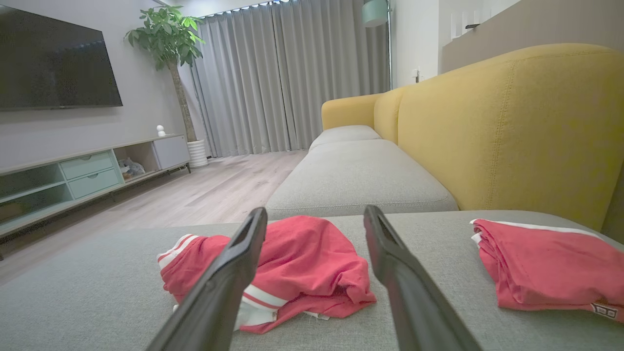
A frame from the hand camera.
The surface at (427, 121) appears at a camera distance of 0.95 m.
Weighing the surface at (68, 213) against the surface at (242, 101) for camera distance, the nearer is the surface at (68, 213).
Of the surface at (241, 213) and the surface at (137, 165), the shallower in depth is the surface at (241, 213).
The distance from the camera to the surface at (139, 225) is 1.58 m.
